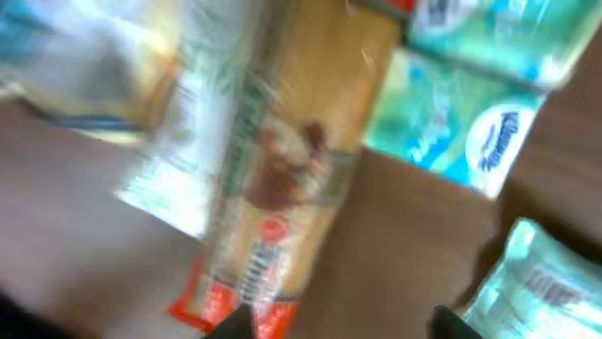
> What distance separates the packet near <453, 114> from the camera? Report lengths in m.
About 0.169 meters
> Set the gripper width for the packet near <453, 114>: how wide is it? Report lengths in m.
About 0.050 meters
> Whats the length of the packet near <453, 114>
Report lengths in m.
About 0.072 meters
